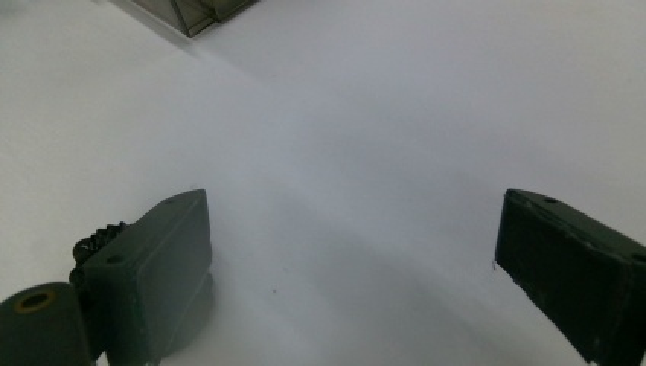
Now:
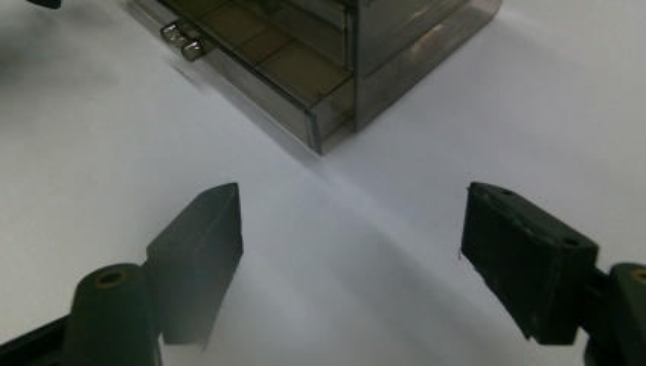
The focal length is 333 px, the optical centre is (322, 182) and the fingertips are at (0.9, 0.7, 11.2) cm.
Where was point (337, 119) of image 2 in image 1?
[205, 13]
